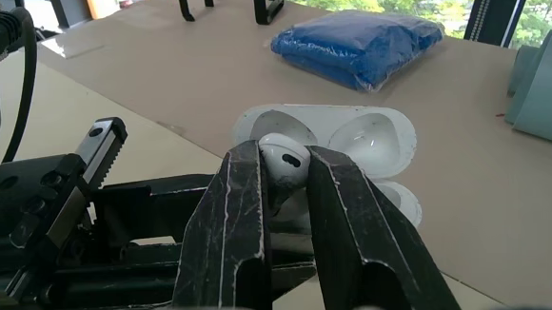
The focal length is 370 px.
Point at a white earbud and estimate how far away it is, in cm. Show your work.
Pixel: (286, 156)
Opposite edges: (278, 133), (298, 188)
Span in pixels = √((298 - 278)² + (188 - 133)²) = 59 px
Physical span ≈ 1.5 cm
Distance = focal length × physical span / span in pixels = 370 × 1.5 / 59 = 9.4 cm
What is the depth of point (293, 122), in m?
0.11
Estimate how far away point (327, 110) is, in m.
0.11
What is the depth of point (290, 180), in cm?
9.2
